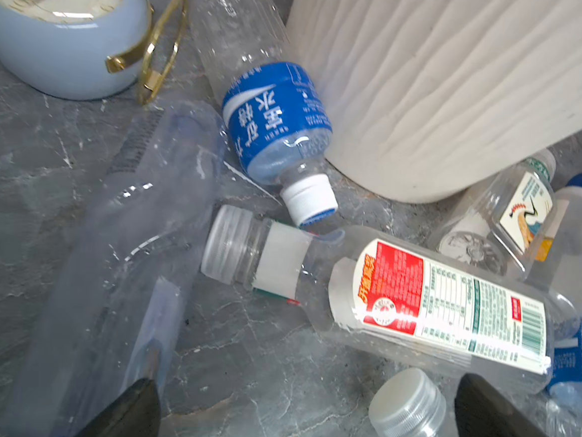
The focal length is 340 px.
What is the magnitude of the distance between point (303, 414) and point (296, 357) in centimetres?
2.9

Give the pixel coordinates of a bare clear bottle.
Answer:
[120, 275]

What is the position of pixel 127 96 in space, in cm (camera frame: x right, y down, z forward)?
(-11.0, -7.8, 23.4)

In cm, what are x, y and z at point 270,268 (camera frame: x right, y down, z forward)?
(-1.0, 2.5, 18.5)

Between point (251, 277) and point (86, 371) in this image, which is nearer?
point (86, 371)

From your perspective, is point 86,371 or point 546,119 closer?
point 86,371

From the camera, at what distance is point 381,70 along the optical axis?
0.188m

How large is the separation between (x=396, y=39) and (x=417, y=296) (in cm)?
12.7

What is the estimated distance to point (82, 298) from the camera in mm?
144

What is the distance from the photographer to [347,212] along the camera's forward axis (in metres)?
0.261

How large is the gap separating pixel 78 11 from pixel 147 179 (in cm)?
10.5

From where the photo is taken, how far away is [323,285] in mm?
181

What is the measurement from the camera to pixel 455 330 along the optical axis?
17.6cm

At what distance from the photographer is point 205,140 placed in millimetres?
189

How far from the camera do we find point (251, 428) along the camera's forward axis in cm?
19.0

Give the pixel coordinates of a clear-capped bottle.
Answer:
[404, 411]

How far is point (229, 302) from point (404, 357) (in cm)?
10.5

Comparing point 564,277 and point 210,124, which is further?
point 564,277

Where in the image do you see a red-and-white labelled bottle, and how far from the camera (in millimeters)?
[428,306], 177 millimeters

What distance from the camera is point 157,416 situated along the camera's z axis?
0.334ft
